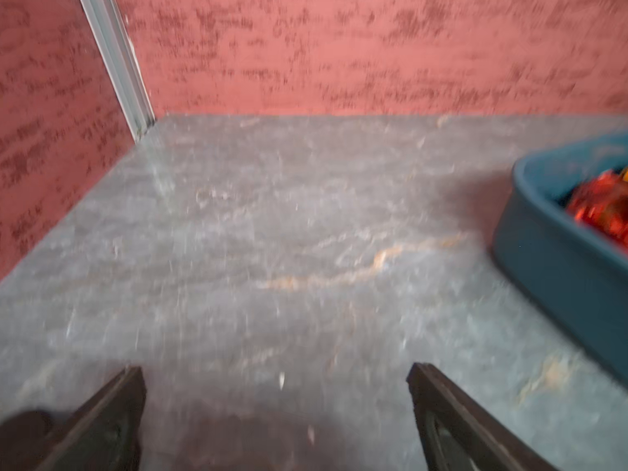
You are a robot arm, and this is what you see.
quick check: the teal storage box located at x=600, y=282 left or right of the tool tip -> Right.
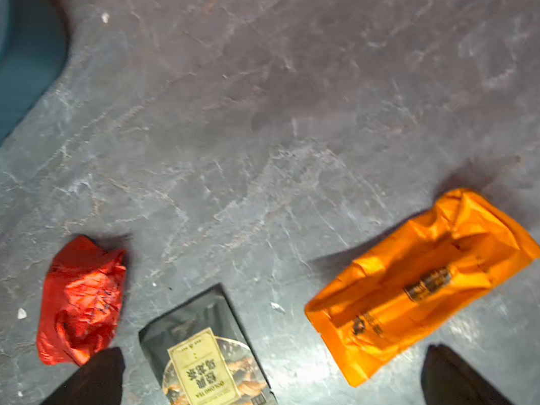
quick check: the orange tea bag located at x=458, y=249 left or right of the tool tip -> Right.
